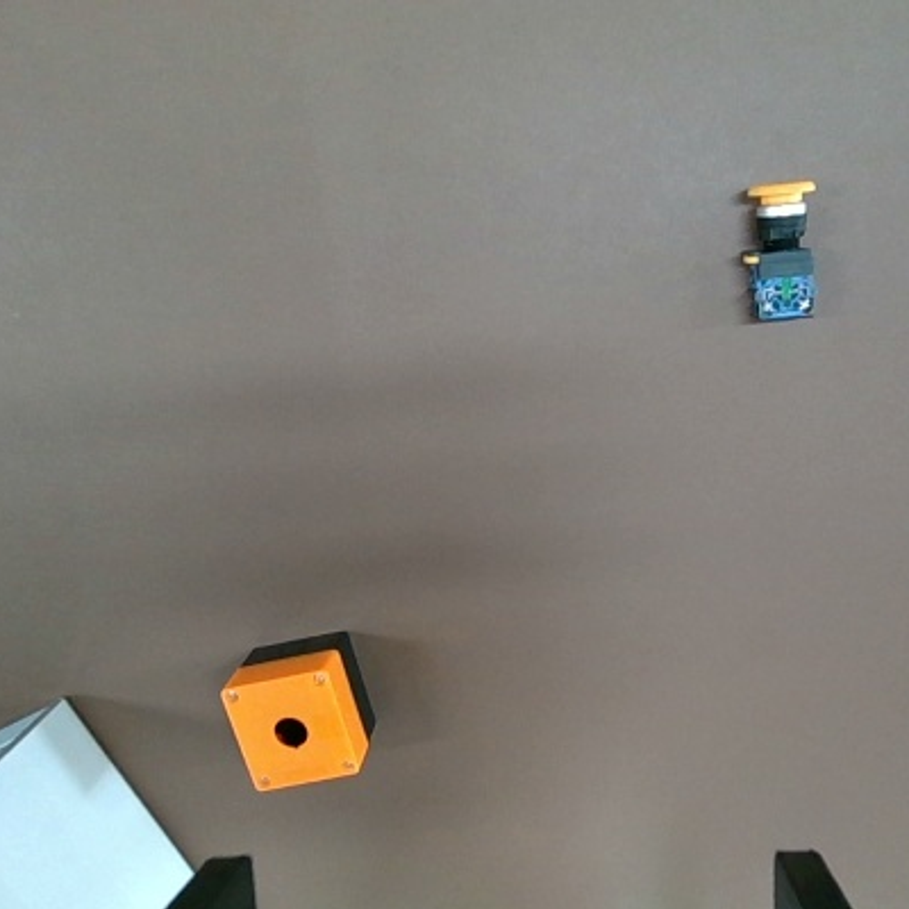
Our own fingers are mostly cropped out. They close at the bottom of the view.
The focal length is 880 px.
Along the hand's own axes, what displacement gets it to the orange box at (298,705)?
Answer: left 16.2 centimeters, down 8.7 centimeters, forward 39.4 centimeters
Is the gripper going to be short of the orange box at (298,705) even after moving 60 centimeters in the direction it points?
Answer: no
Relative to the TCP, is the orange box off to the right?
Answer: no
